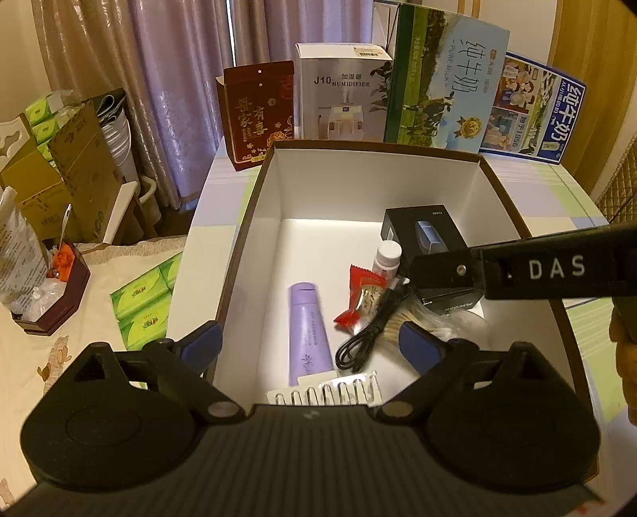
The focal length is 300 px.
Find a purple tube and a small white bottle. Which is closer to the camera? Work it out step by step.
Purple tube: pixel (310, 356), depth ≈ 24.9 cm
Small white bottle: pixel (388, 255), depth ≈ 28.3 cm
Depths: 24.9 < 28.3
Closer: purple tube
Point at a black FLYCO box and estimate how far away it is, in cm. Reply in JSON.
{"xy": [423, 230], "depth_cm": 30.7}
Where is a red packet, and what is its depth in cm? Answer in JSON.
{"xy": [257, 105], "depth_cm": 39.2}
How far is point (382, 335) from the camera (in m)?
0.256
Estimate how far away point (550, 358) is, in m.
0.162
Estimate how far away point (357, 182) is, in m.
0.333
